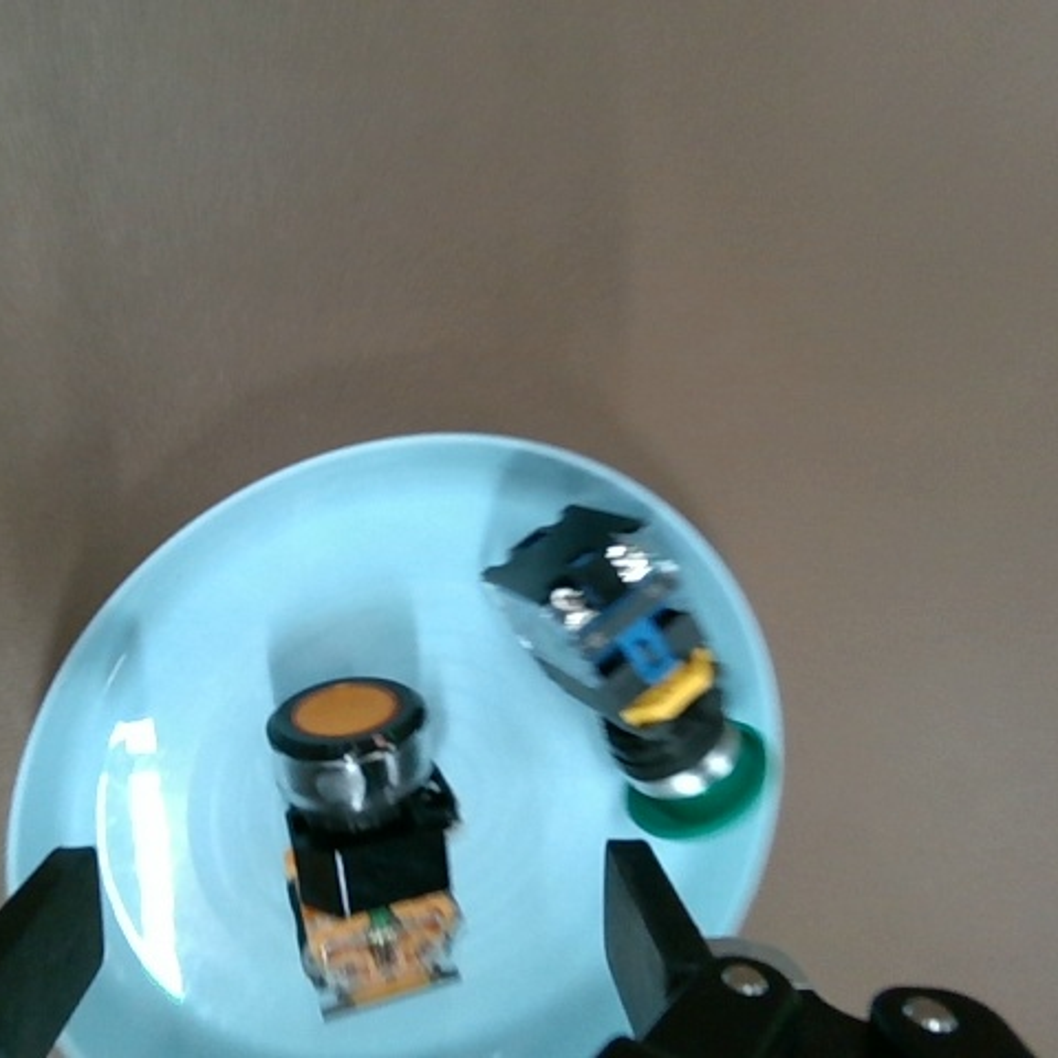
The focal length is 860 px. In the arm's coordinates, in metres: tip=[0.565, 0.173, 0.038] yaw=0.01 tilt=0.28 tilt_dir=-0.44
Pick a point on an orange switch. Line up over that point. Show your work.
Orange switch: pixel (353, 840)
Going straight down, the gripper lands at: (344, 822)
Gap right in the picture ≈ 0.002 m
Gap up in the picture ≈ -0.005 m
Picture right, in the arm's axes = (cos(yaw), sin(yaw)) = (cos(0.01), sin(0.01)) = (1.000, 0.010)
Picture up, in the arm's axes = (-sin(yaw), cos(yaw)) = (-0.010, 1.000)
Move = gap right * picture right + gap up * picture up = 0.002 * (1.000, 0.010) + (-0.005) * (-0.010, 1.000) = (0.002, -0.005) m
Goal = tip + move = (0.565, 0.173) + (0.002, -0.005) = (0.567, 0.168) m
Distance to move = sqrt(0.002^2 + (-0.005)^2) = 0.005 m
Lined up already (within 0.02 m)? 0.005 < 0.02, so yes
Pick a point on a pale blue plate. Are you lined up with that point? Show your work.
Pale blue plate: pixel (142, 730)
Going straight down, the gripper lands at: (344, 822)
Gap right in the picture ≈ -0.041 m
Gap up in the picture ≈ 0.013 m
Picture right, in the arm's axes = (cos(yaw), sin(yaw)) = (cos(0.01), sin(0.01)) = (1.000, 0.010)
Picture up, in the arm's axes = (-sin(yaw), cos(yaw)) = (-0.010, 1.000)
Move = gap right * picture right + gap up * picture up = -0.041 * (1.000, 0.010) + 0.013 * (-0.010, 1.000) = (-0.041, 0.013) m
Goal = tip + move = (0.565, 0.173) + (-0.041, 0.013) = (0.524, 0.186) m
Distance to move = sqrt((-0.041)^2 + 0.013^2) = 0.043 m
Lined up (within 0.02 m)? 0.043 >= 0.02, so no
